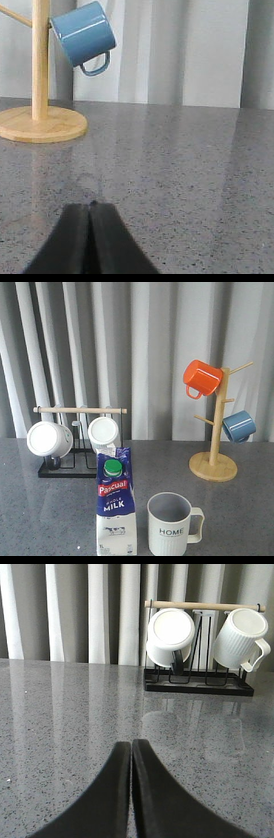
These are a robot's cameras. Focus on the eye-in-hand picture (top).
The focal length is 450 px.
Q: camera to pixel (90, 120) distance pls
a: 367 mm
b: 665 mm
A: b
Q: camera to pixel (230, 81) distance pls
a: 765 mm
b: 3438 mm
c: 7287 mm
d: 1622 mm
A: a
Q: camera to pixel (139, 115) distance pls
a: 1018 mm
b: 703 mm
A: b
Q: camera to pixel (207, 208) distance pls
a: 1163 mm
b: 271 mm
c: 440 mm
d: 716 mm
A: c
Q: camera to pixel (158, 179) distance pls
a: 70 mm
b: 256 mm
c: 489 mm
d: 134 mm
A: c
